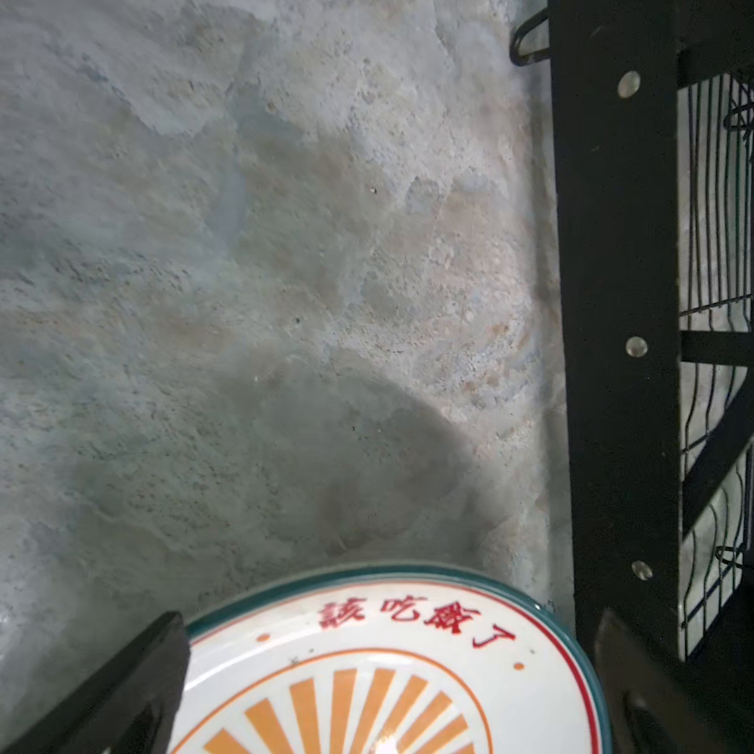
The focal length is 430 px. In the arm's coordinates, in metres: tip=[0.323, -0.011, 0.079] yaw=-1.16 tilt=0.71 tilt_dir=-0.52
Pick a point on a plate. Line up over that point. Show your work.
Plate: at (382, 660)
Going straight down, the gripper lands at: (342, 588)
Offset right in the picture ≈ 0.019 m
Offset up in the picture ≈ -0.031 m
Picture right, in the arm's axes = (cos(yaw), sin(yaw)) = (cos(-1.16), sin(-1.16)) = (0.399, -0.917)
Picture up, in the arm's axes = (-sin(yaw), cos(yaw)) = (0.917, 0.399)
Move = offset right · picture right + offset up · picture up = 0.019 · (0.399, -0.917) + (-0.031) · (0.917, 0.399) = (-0.021, -0.030) m
Goal = tip + move = (0.323, -0.011) + (-0.021, -0.030) = (0.302, -0.041) m
Length of the move = √((-0.021)² + (-0.030)²) = 0.037 m
Lined up to begin with (within 0.02 m)? 0.037 ≥ 0.02, so no
